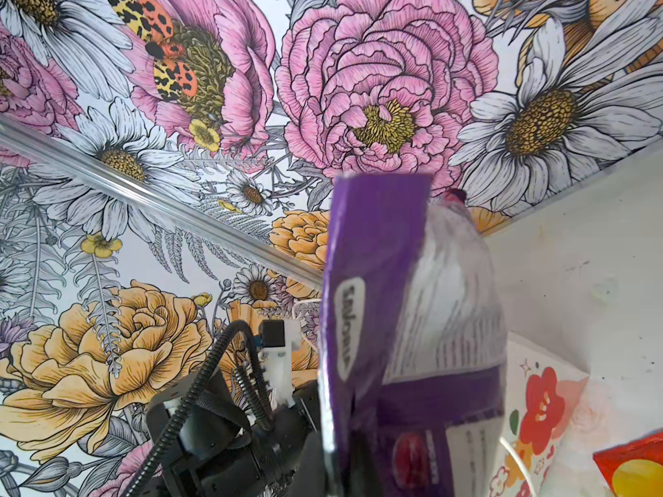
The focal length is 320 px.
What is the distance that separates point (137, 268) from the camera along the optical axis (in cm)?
72.9

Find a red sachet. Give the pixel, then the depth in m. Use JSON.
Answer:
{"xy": [659, 485], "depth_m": 0.300}

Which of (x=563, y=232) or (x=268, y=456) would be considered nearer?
(x=268, y=456)

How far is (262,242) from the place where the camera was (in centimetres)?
88.2

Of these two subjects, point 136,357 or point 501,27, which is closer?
point 501,27

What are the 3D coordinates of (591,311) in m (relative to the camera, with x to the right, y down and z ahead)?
(0.353, 0.081, 0.429)

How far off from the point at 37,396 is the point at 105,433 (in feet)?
0.422

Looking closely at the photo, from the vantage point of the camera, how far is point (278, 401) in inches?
13.18

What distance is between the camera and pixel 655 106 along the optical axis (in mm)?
435

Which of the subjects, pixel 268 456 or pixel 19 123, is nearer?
pixel 268 456

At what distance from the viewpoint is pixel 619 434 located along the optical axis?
353 mm

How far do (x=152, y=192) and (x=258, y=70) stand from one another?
0.441m

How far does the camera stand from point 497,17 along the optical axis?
15.55 inches

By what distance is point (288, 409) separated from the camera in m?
0.326

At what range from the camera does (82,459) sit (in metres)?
0.562

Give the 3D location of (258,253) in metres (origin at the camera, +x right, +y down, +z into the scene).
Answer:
(-0.198, 0.016, 0.881)

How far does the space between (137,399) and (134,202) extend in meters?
0.415

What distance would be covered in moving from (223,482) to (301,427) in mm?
79
